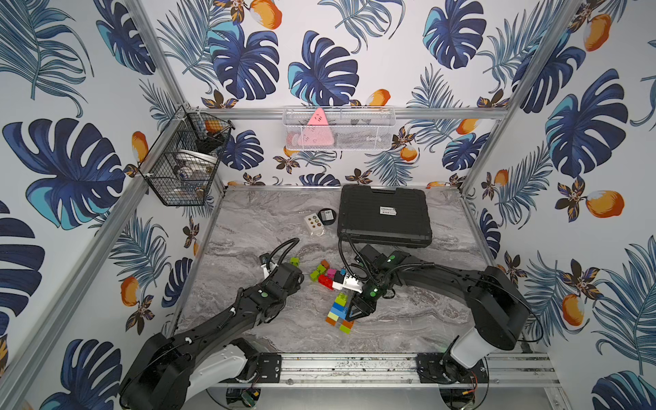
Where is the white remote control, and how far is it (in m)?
(313, 222), 1.069 m
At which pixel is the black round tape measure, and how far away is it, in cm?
(327, 216), 111.3 cm
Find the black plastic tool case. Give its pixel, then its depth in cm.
(397, 215), 105.2 cm
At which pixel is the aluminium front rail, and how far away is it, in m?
(298, 369), 0.773 m
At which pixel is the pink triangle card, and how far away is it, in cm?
(318, 130), 93.4 cm
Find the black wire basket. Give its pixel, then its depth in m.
(181, 170), 0.850 m
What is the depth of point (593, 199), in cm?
65.1
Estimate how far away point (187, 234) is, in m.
1.012
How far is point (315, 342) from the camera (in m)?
0.816
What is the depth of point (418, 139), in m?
1.072
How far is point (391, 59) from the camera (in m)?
0.825
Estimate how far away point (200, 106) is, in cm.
94.7
